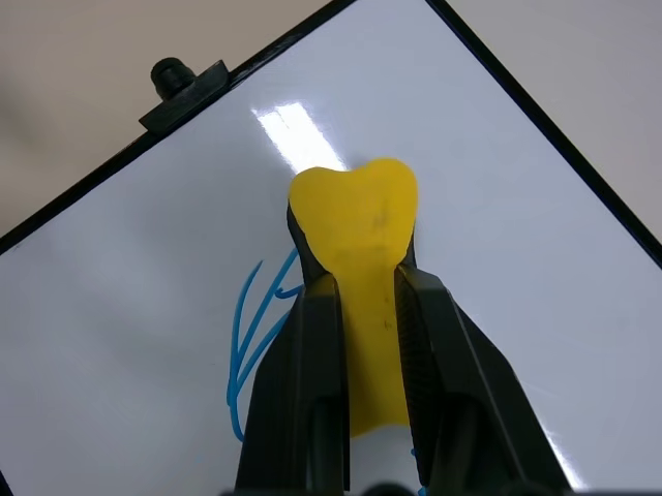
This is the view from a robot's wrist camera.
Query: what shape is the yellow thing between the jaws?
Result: like a bone, with a flared end
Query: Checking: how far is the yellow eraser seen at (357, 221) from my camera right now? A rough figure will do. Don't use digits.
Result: eleven centimetres
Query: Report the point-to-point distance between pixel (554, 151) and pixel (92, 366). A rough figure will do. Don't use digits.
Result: sixteen centimetres
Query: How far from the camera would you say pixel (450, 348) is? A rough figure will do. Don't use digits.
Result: seven centimetres
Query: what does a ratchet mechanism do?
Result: allows motion in only one direction
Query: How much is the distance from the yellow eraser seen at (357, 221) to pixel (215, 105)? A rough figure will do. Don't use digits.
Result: six centimetres
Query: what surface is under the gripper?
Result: It's a glossy whiteboard with a black frame.
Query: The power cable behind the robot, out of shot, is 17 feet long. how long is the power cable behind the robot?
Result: The power cable is 17 feet long.
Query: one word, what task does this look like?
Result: Erasing
